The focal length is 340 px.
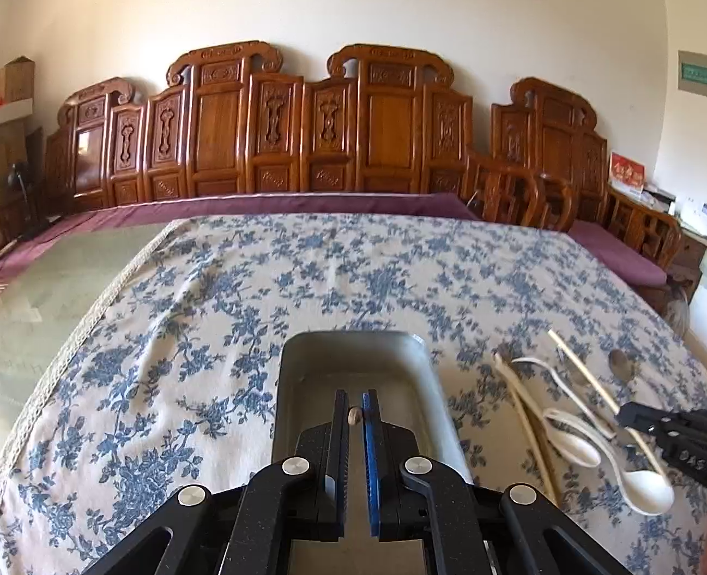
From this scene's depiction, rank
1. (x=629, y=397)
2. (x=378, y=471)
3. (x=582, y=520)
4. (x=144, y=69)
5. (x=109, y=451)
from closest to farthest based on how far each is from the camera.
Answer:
1. (x=378, y=471)
2. (x=582, y=520)
3. (x=109, y=451)
4. (x=629, y=397)
5. (x=144, y=69)

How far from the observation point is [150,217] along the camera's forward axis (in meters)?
1.055

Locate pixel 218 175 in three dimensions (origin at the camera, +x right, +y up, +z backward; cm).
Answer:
(-55.2, 46.9, -125.5)

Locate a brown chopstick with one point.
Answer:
(356,416)

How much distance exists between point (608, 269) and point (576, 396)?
0.491 meters

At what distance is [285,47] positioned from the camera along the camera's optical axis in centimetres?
112.2

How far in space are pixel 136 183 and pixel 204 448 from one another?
144.0cm

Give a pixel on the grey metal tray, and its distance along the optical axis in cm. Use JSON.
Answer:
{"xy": [314, 360], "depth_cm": 29.8}

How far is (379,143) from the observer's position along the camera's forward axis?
1.260m

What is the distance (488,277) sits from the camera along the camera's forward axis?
50.9cm

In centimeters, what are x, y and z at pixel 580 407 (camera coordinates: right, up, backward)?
(24.2, -12.1, -27.9)

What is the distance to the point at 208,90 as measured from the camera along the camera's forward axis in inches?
44.62

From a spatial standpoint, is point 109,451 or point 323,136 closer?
point 109,451

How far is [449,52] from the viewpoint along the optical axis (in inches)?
45.33

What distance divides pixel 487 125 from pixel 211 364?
58.04 inches

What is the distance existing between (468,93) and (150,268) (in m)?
1.395

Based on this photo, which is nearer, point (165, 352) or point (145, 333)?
point (165, 352)

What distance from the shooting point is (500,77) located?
1.198m

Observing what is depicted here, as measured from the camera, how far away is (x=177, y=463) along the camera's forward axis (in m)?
0.215
